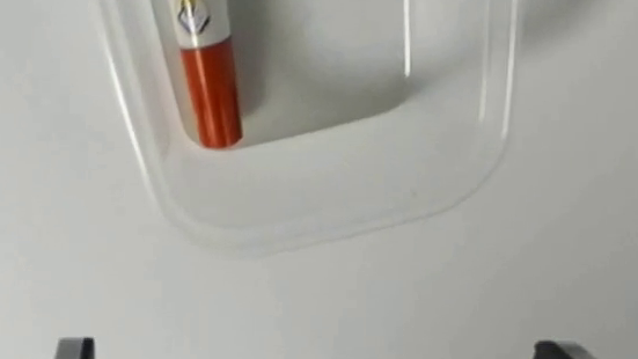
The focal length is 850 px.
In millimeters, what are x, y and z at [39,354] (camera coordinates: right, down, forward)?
(-114, 72, 331)

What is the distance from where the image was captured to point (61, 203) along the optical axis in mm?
306

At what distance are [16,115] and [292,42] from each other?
0.099 metres

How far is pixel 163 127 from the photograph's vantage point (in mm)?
304

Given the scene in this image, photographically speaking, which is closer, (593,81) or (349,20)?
(349,20)

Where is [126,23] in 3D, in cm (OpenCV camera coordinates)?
(-6.5, -5.2, 28.5)

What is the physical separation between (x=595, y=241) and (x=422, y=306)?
7.2cm

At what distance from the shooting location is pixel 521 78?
327 millimetres

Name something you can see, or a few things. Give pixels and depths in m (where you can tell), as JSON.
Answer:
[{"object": "white marker", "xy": [196, 6], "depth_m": 0.269}, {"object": "clear plastic bowl", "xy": [347, 191]}]

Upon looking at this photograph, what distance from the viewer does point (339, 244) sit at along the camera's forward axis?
341 mm

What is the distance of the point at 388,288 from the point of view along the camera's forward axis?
354 millimetres

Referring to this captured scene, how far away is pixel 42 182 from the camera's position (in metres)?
0.301

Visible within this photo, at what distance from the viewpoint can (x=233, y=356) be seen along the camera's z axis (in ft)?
1.156

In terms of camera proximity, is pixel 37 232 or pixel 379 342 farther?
pixel 379 342

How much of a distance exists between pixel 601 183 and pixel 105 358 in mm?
208

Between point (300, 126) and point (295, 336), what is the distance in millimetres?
93

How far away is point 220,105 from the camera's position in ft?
0.939

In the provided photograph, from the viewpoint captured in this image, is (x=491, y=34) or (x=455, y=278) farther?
(x=455, y=278)
